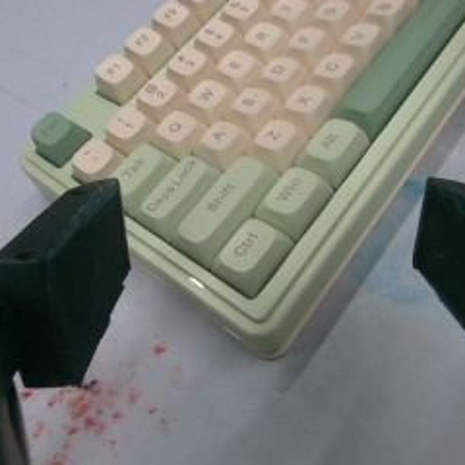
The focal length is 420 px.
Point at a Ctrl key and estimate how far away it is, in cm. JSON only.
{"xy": [248, 243], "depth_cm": 13.2}
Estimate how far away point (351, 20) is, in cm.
17.4
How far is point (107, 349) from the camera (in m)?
0.158
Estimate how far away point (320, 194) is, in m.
0.138
